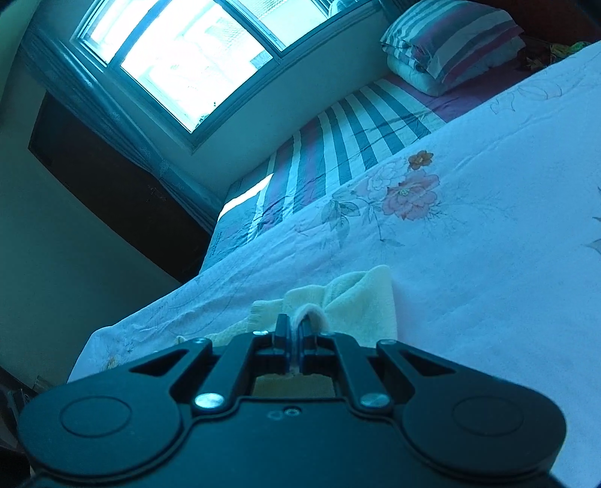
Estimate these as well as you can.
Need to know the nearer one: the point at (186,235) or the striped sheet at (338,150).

The striped sheet at (338,150)

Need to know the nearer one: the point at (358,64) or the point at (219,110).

The point at (358,64)

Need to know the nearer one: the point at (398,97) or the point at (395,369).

The point at (395,369)

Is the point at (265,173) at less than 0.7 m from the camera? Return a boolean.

False

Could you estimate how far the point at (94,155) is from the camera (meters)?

Approx. 1.72 m

